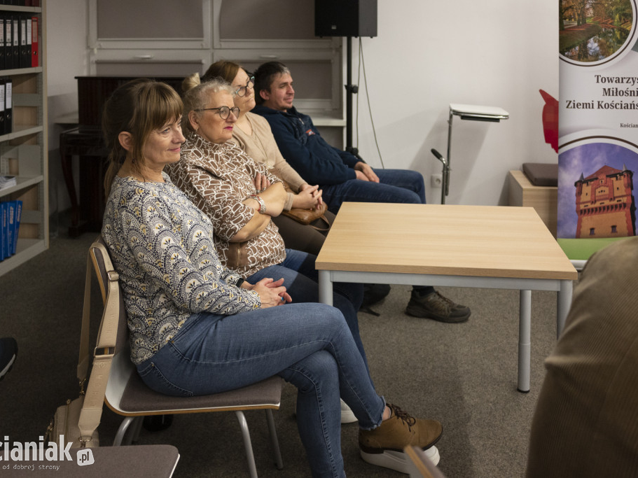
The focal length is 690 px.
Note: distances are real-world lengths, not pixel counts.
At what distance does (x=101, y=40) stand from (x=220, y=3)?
1.01m

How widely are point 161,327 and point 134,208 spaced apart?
30 centimetres

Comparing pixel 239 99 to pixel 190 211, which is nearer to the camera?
pixel 190 211

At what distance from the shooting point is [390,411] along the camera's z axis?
2062mm

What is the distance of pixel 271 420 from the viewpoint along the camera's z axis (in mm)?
2060

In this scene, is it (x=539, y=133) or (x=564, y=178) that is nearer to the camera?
(x=564, y=178)

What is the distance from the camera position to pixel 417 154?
5085mm

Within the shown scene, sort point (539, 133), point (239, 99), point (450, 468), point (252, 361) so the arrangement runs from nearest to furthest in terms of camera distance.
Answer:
1. point (252, 361)
2. point (450, 468)
3. point (239, 99)
4. point (539, 133)

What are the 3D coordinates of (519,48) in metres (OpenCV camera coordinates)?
(1.40, -1.32, 4.81)

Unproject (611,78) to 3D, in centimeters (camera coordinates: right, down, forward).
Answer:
(157, -87, 373)

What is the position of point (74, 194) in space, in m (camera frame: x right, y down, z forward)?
(-1.70, -0.31, 4.74)

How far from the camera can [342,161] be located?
383 centimetres

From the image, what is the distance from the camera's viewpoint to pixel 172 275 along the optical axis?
1.64 m

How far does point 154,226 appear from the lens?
5.36 feet

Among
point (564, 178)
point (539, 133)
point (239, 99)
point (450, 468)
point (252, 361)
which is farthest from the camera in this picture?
point (539, 133)

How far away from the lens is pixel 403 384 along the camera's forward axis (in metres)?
2.66

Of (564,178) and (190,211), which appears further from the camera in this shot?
(564,178)

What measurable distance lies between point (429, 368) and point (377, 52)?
2.81 metres

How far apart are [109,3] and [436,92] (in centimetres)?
268

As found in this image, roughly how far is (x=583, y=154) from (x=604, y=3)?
2.68 feet

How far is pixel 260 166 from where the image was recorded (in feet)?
8.55

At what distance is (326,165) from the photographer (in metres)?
3.49

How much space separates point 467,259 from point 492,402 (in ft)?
2.67
